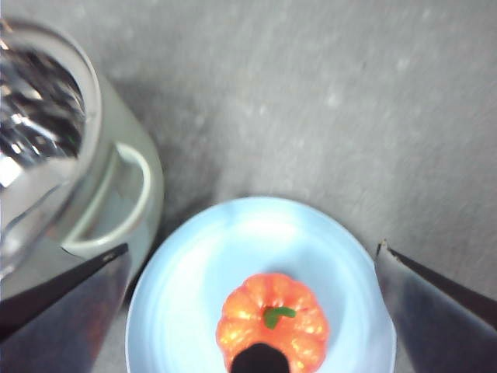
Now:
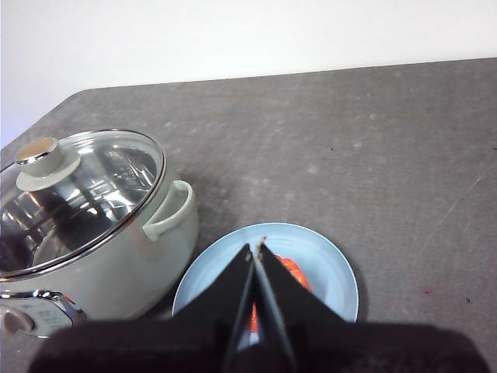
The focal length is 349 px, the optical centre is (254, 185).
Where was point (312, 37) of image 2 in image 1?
out of view
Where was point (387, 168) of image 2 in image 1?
[443, 113]
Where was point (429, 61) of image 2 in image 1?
out of view
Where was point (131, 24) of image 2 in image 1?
out of view
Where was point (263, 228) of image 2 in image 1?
[260, 205]
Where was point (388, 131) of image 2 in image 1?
[450, 46]
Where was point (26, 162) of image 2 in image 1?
out of view
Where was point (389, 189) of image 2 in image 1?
[443, 151]
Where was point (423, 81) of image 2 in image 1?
out of view
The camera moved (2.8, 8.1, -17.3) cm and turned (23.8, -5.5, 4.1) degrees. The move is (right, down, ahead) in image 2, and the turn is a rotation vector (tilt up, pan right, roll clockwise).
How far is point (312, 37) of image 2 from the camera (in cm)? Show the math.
In image 1: out of view, so can't triangulate
Estimated depth ≈ 72.9 cm
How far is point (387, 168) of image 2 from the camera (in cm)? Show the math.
In image 1: (443, 113)
Lens distortion: small
Corrected for the turn = (443, 113) rotated by (-23.8, 5.5, -4.1) degrees = (487, 245)
Disparity in x = 487 - 387 = 100 px
Pixels from centre = 487 - 254 = 233 px
Depth = (focal length × move right - pixels from centre × move ahead) / disparity = (349 × 2.8 - 233 × (-17.3)) / 100 = (977.2 - (-4030.9)) / 100 = 5008.1 / 100 = 50.1 cm
